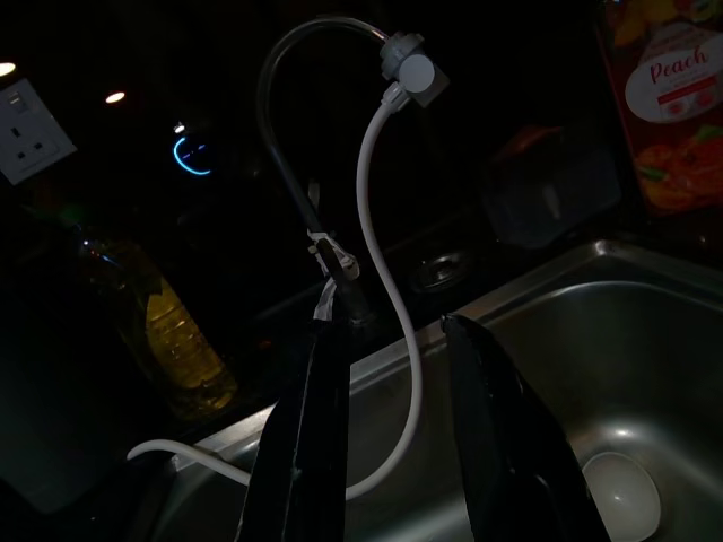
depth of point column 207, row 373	0.492m.
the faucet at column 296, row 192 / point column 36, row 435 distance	0.333m.
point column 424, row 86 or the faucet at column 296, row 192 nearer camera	Point column 424, row 86.
